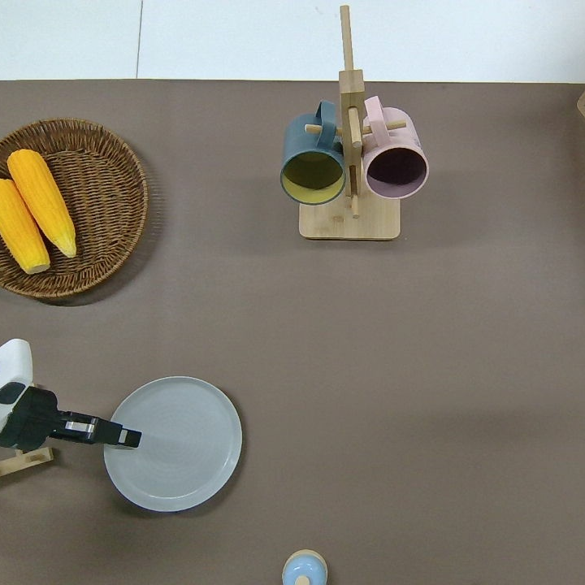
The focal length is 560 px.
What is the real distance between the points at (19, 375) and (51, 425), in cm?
9.2
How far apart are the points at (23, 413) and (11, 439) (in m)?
0.032
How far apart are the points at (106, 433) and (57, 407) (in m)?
0.066
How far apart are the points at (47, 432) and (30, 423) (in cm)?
2.3
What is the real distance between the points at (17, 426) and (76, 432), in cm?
6.6
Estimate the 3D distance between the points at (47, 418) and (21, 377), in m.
0.080
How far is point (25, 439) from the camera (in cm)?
65.4
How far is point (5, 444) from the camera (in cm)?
64.8
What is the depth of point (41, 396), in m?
0.673
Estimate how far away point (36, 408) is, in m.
0.660
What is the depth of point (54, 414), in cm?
67.3
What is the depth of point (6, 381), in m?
0.607
